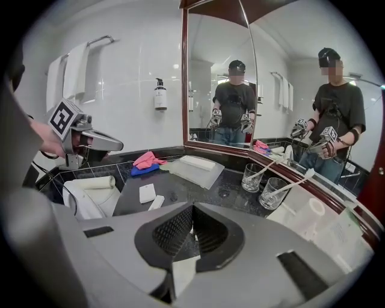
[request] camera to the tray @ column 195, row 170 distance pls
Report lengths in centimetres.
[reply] 41.5 cm
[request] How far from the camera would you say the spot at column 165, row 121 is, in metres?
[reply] 0.503 m
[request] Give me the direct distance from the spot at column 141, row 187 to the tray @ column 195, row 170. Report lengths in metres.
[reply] 0.253 m
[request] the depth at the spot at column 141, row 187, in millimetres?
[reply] 345 mm
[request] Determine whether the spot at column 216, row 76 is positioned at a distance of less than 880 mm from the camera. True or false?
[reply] true
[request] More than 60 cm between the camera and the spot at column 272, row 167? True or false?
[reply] false
